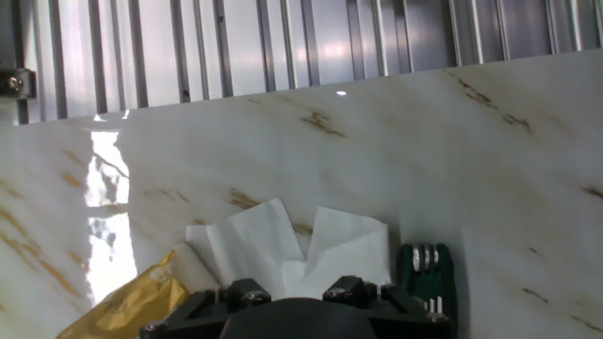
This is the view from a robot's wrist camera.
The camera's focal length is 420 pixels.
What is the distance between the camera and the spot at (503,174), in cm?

Approximately 35.5 centimetres.

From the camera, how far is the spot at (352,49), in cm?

About 37.4 centimetres from the camera.

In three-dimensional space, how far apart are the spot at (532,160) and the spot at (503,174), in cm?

Close to 2.6 centimetres.

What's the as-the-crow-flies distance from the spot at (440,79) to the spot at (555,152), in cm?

Just about 11.0 centimetres.

